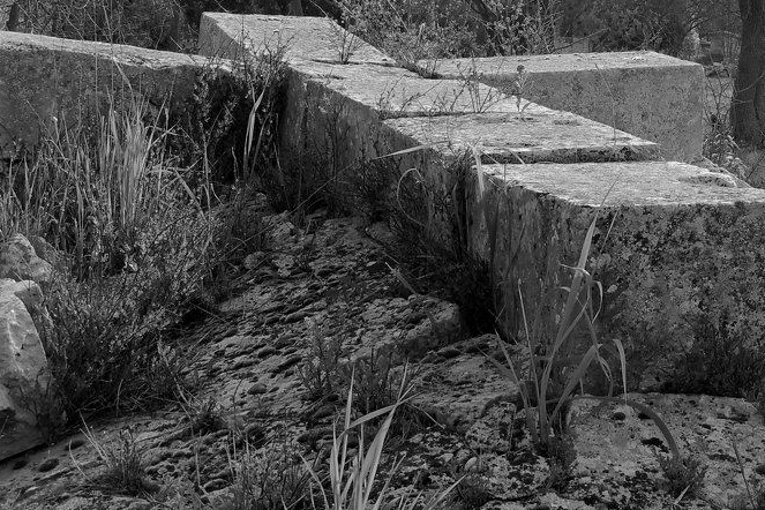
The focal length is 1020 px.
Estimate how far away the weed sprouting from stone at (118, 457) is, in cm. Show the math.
Edge pixels: (93, 482), (157, 482)
Physical span: about 12.1 cm
Span in pixels = 157 - 93 = 64 px
Distance from the camera = focal length * physical span / span in pixels = 1020 * 12.1 / 64 = 192.8 cm
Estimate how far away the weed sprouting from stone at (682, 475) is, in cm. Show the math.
Edge pixels: (660, 468), (706, 468)
Physical span: about 7.9 cm
Span in pixels = 706 - 660 = 46 px
Distance from the camera = focal length * physical span / span in pixels = 1020 * 7.9 / 46 = 175.2 cm
